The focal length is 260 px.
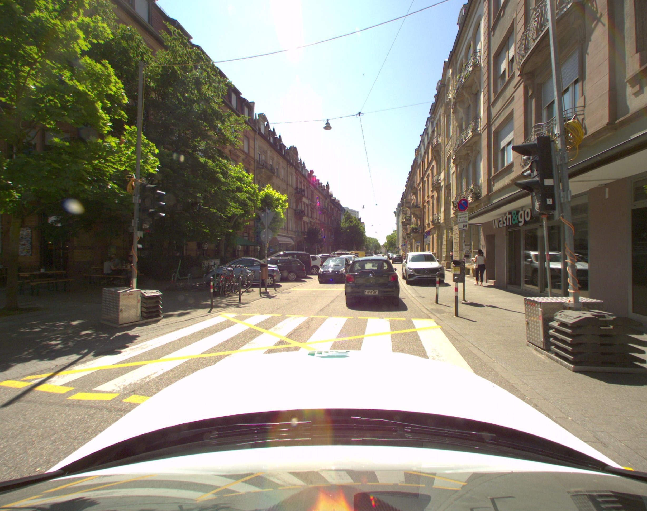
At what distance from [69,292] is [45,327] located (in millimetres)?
5977

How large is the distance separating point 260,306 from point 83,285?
9.81 meters

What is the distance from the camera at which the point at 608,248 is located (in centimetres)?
566

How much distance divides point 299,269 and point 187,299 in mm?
7962

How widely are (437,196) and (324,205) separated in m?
39.6

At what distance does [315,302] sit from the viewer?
336 inches

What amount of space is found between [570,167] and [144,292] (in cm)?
962

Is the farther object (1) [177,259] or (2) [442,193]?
(2) [442,193]

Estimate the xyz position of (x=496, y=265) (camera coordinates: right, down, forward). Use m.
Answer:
(7.93, 0.47, 11.62)

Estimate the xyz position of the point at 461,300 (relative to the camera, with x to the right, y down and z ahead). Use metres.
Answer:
(4.35, 1.41, 8.03)

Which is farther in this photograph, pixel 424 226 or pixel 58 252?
pixel 424 226

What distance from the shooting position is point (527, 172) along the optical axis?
4.07 metres

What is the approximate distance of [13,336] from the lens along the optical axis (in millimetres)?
4824

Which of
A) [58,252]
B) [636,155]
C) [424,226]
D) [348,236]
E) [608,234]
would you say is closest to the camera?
[636,155]

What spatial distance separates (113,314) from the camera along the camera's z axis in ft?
21.8

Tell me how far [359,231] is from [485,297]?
63077 millimetres

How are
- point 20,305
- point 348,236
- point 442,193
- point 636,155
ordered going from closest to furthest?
1. point 636,155
2. point 20,305
3. point 442,193
4. point 348,236

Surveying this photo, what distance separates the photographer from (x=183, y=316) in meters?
6.68

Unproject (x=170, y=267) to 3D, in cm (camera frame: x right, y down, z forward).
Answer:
(-814, 65, 1375)

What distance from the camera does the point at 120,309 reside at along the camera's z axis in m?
7.09

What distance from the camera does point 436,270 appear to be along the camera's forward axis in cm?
1254

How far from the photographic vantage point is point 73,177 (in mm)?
5919

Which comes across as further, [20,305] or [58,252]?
[58,252]
